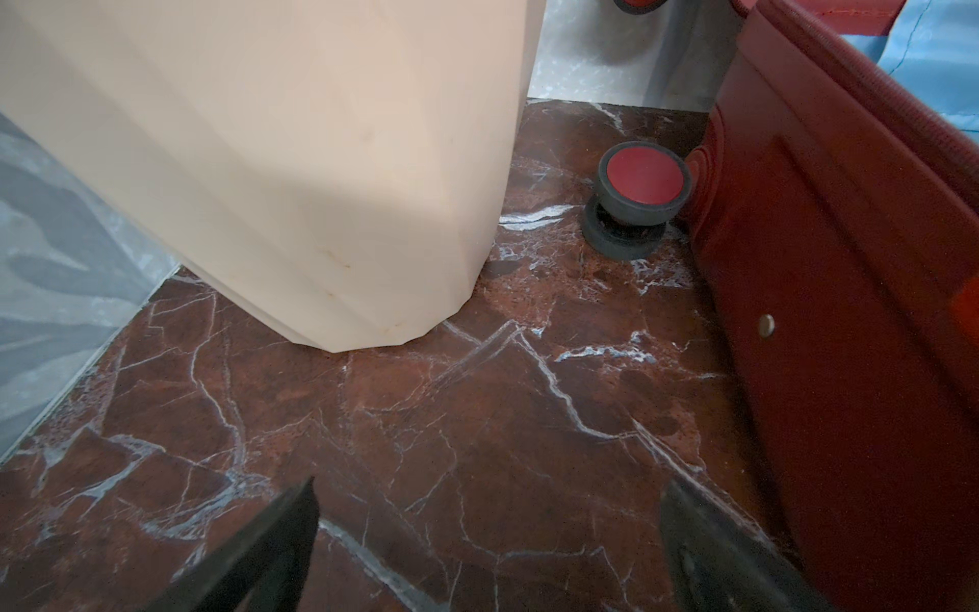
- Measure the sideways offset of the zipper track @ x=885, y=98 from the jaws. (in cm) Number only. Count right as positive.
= 11.6
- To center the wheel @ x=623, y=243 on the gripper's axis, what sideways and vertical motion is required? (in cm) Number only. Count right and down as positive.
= [8.9, -2.0]
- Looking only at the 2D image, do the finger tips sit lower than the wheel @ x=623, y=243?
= yes
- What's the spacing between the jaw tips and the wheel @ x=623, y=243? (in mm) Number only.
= 178
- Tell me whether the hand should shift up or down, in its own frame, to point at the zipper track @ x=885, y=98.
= up
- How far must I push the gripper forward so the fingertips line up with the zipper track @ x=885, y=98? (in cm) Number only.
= 5.2
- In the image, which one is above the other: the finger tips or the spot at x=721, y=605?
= the finger tips
